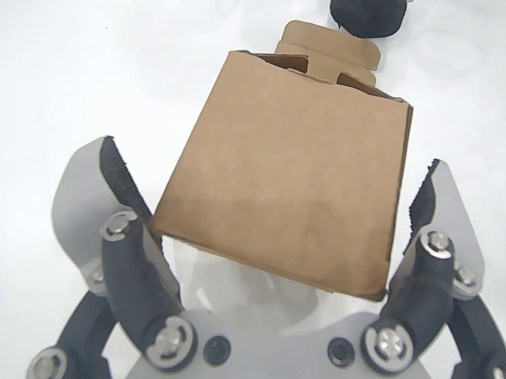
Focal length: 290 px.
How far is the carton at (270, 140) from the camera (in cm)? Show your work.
Actual size ≈ 8.3 cm
Edges: (198, 117), (400, 183)
Size in pixels = sqrt((400 - 198)^2 + (183 - 117)^2) = 213 px
Depth = focal length * actual size / size in pixels = 290 * 8.3 / 213 = 11.3 cm
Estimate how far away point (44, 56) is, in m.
0.214
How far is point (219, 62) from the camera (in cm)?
22.4
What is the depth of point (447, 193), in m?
0.102
